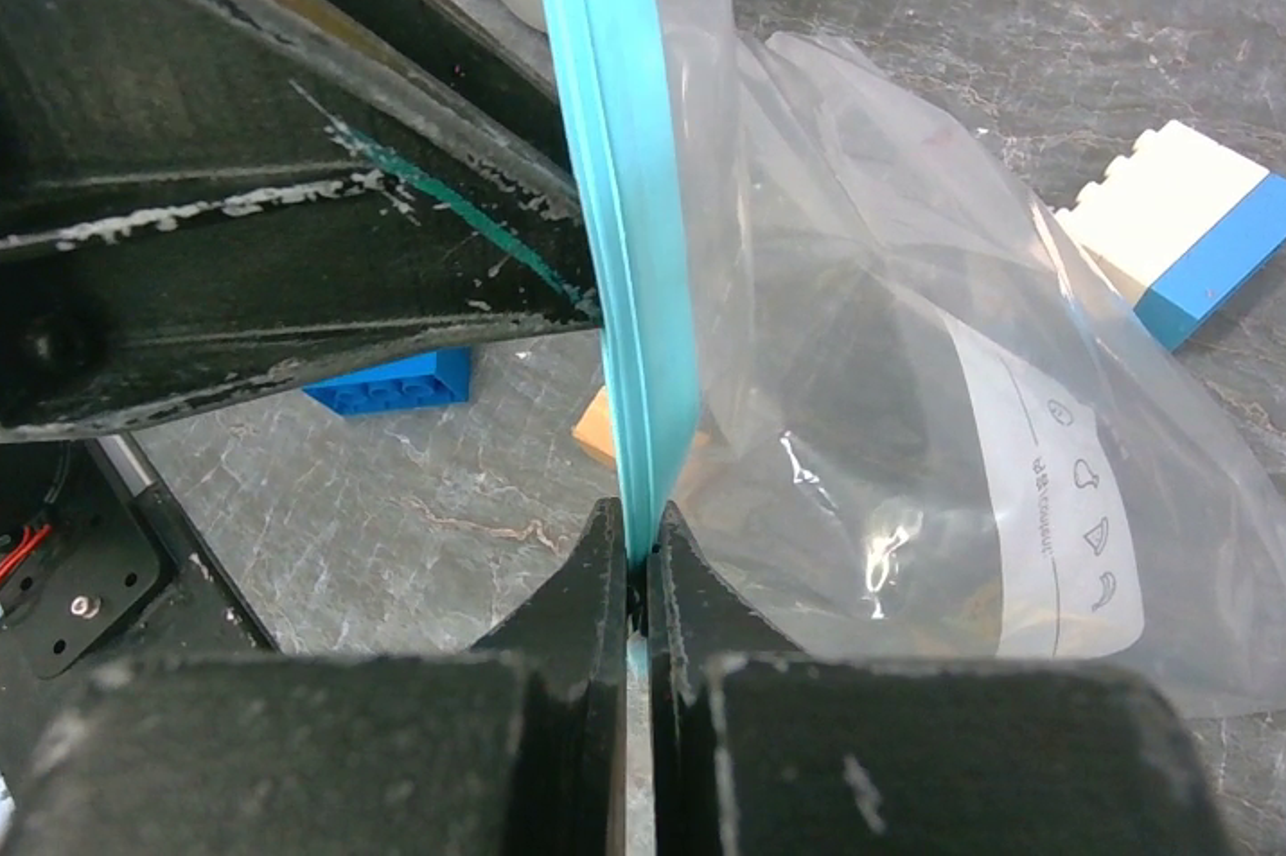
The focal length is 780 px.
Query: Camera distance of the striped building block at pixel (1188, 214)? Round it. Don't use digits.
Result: Twenty-seven centimetres.
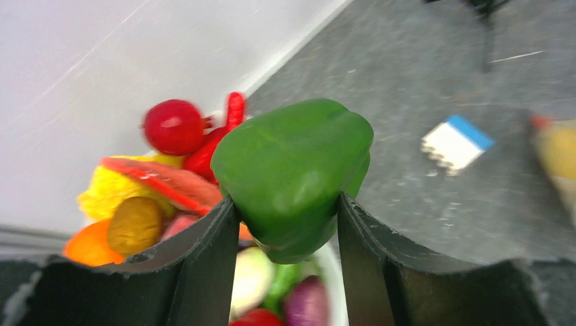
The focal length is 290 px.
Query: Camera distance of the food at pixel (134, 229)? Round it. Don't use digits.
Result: Thirty-one centimetres.
